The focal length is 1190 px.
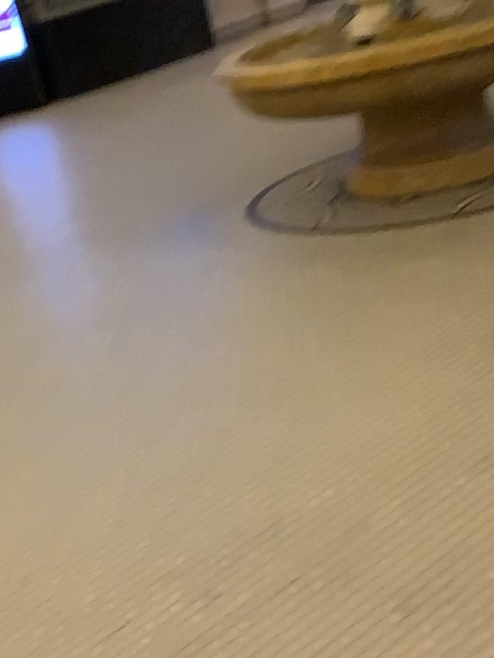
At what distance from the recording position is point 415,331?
13.8 ft

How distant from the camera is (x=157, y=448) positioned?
3718mm

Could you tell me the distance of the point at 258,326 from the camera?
461cm

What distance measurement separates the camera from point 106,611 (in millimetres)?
2868

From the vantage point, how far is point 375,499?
3.12 meters

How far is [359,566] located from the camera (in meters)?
2.84

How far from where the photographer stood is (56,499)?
3.52 m

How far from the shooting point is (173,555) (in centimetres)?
306
